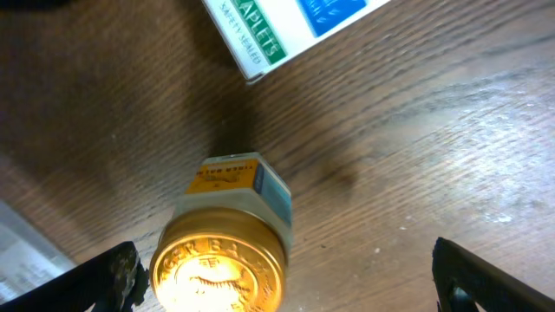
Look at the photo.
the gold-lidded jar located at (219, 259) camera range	74 millimeters
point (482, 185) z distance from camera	121 millimeters
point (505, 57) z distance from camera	100 millimeters
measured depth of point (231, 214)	78 millimeters
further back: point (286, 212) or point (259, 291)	point (286, 212)
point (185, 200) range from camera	88 millimeters
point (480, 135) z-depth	112 millimeters
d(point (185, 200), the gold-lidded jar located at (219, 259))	23 millimeters
